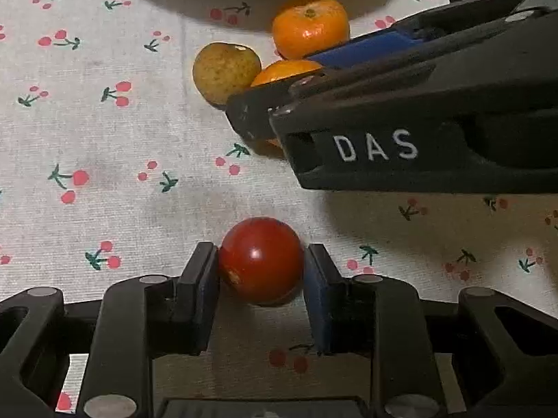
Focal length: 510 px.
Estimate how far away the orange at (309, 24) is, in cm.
22.1
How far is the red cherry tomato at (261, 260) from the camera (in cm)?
15.2
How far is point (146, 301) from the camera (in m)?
0.097
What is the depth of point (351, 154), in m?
0.104
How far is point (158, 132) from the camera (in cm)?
19.8
